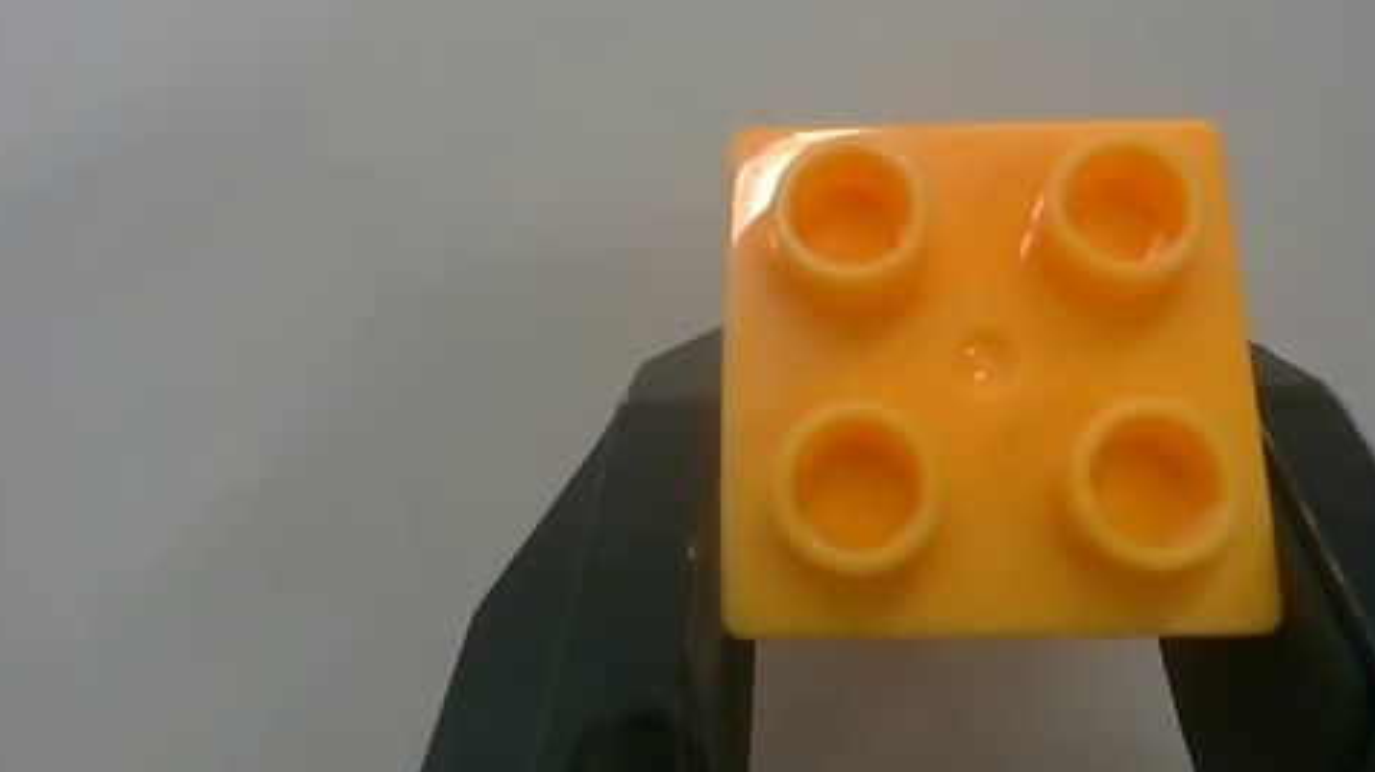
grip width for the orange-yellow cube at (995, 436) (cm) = 3.3
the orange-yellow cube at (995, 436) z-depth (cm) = 7.1
